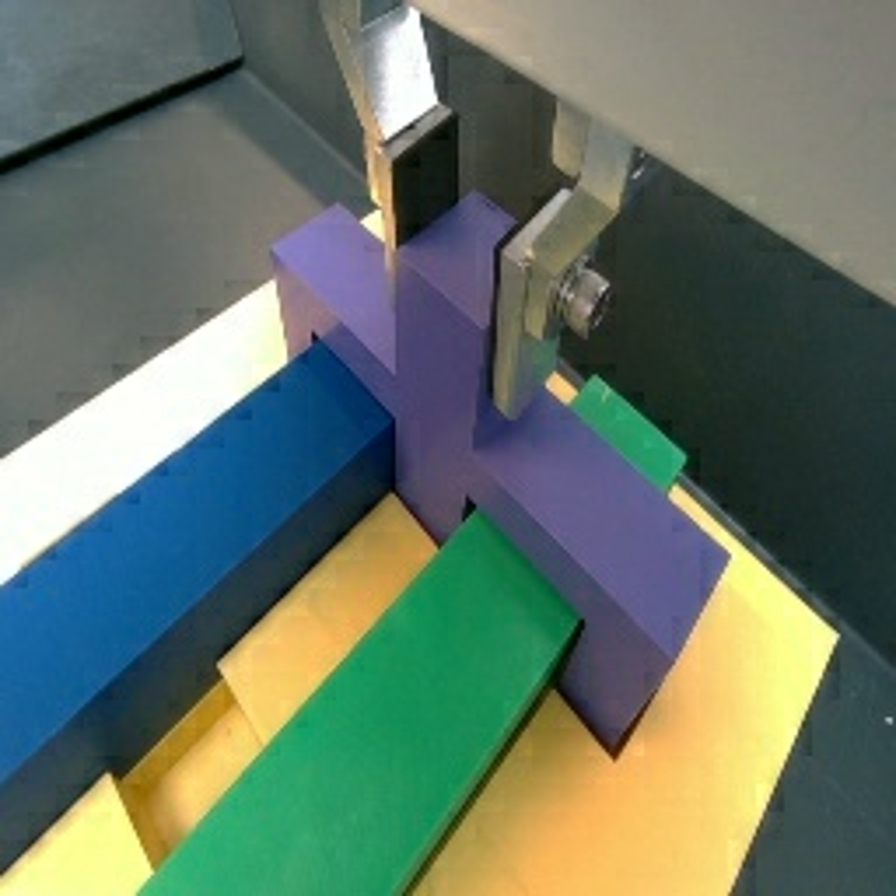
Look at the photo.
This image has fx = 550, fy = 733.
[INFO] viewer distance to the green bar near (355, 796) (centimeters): 12.4
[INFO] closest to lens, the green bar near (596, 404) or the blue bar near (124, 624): blue bar
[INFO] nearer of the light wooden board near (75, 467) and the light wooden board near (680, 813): light wooden board near (680, 813)
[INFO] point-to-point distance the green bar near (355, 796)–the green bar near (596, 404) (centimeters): 11.7
